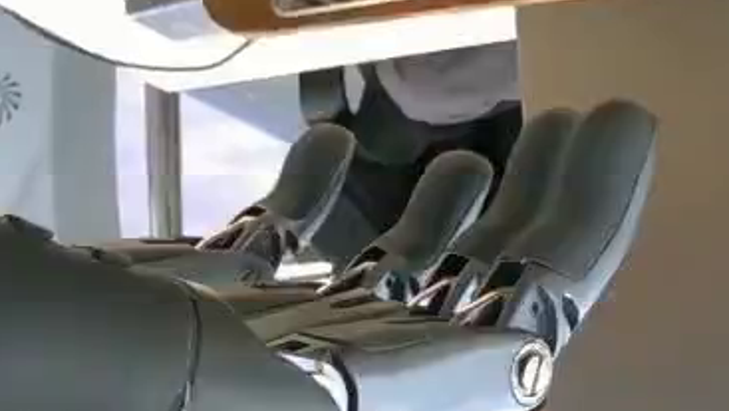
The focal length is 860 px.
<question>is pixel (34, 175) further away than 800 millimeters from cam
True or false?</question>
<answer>true</answer>
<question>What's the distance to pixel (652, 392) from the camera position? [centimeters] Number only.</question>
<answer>26.5</answer>
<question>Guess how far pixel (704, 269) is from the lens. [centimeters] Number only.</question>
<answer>27.8</answer>
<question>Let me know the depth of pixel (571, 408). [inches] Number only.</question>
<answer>10.6</answer>
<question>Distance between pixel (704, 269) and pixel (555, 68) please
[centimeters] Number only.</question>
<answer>9.9</answer>
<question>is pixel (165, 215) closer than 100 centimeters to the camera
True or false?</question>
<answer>false</answer>
